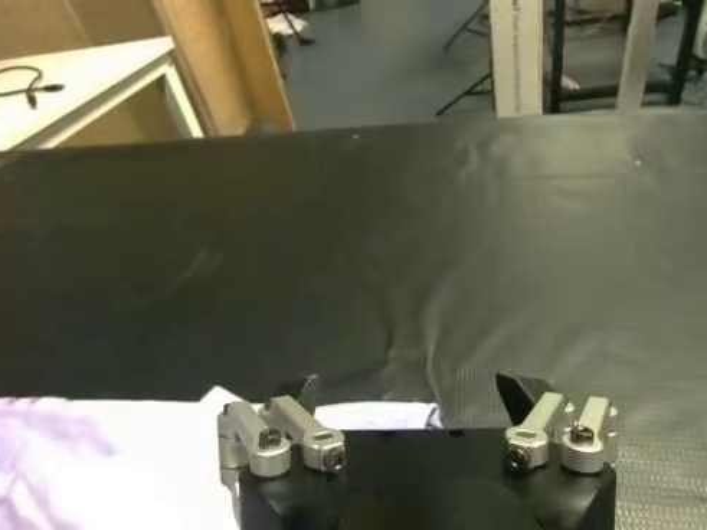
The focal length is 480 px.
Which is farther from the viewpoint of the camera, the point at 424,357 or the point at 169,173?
the point at 169,173

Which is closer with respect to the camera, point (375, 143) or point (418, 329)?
point (418, 329)

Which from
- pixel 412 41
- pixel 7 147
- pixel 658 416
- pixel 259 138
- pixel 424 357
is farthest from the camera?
pixel 412 41

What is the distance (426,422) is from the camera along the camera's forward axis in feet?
0.826

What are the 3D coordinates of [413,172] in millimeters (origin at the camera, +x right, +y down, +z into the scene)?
(60, -90, 459)

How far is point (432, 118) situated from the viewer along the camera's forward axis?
242.9cm

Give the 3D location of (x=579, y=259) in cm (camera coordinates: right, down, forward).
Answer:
(16.0, -0.4, 32.3)

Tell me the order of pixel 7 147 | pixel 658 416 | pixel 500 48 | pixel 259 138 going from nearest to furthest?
pixel 658 416 < pixel 259 138 < pixel 7 147 < pixel 500 48

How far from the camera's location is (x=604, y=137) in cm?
43.1

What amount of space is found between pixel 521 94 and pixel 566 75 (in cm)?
159.9

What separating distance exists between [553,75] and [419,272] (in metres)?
2.066

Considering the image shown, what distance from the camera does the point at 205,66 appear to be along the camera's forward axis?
7.034ft

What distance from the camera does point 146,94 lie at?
2.205 metres

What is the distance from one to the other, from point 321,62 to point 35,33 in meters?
1.860

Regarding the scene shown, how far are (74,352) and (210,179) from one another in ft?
0.784

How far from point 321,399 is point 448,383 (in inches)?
3.02

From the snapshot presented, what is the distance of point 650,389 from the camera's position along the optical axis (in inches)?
9.48

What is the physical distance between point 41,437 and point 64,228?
30.0 centimetres

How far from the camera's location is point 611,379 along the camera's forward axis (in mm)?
251

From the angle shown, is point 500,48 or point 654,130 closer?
point 654,130

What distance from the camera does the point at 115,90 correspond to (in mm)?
1061

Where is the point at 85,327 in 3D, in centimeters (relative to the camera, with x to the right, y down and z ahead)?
(-21.4, 5.0, 39.3)

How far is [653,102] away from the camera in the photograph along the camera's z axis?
2012mm
